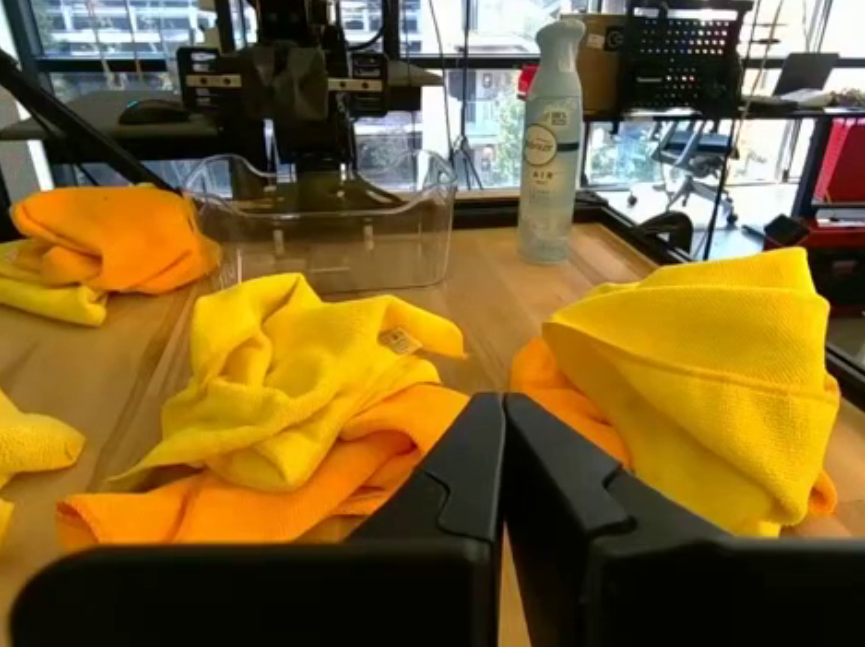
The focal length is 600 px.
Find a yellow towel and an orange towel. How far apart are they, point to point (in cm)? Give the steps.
Yellow towel: pixel (301, 360), depth ≈ 35.8 cm
Orange towel: pixel (117, 242), depth ≈ 55.2 cm
Gap in the image plane ≈ 24.0 cm
Depth gap = 55.2 - 35.8 = 19.4 cm
Total distance = √(gap in the image plane² + depth gap²) = √(24.0² + 19.4²) = 30.9 cm
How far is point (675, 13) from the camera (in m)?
2.240
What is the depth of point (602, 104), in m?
2.441
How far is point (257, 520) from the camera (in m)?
0.300
